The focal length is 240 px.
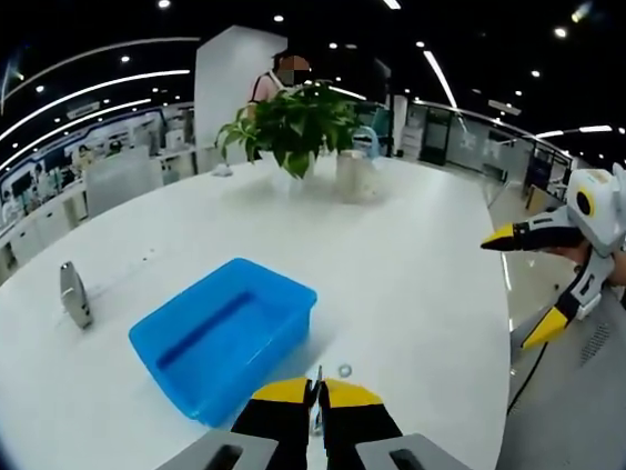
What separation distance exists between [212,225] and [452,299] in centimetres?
49.2

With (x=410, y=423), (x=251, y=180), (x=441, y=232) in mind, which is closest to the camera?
(x=410, y=423)

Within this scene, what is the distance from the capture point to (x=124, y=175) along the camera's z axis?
3.453 ft

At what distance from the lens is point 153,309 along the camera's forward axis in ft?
0.855

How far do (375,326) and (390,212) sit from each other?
1.286 feet

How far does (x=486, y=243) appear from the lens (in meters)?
0.227

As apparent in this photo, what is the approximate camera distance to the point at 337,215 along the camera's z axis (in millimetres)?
555

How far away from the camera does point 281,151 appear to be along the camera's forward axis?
57.8 cm

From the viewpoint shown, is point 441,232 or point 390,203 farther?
point 390,203

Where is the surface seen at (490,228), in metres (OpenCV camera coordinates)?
(0.531, -0.039, 0.562)

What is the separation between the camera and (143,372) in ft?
0.570

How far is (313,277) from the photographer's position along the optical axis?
1.119 ft

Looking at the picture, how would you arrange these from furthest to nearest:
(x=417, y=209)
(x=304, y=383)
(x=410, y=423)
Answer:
(x=417, y=209), (x=410, y=423), (x=304, y=383)

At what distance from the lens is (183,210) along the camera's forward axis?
23.07 inches

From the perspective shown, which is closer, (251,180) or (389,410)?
(389,410)

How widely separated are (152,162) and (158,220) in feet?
3.125

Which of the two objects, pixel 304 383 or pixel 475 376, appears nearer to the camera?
pixel 304 383

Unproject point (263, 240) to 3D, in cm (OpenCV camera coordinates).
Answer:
(-9.3, 1.0, 43.5)

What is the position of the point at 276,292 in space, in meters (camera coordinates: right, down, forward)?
(-0.042, 0.066, 0.261)

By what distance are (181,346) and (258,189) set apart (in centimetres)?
58.6

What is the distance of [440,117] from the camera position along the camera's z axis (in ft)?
15.397

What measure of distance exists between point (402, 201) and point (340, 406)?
27.02 inches

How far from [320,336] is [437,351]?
0.141 metres
